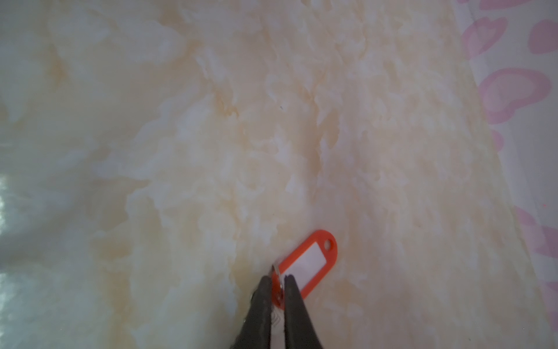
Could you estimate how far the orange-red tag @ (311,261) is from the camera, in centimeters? 11.1
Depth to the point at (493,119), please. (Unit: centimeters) 24.5
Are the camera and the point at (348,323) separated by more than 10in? No.
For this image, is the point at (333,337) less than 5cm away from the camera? No.
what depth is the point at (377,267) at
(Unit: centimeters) 13.0
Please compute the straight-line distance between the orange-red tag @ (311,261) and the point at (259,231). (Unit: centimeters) 3.4
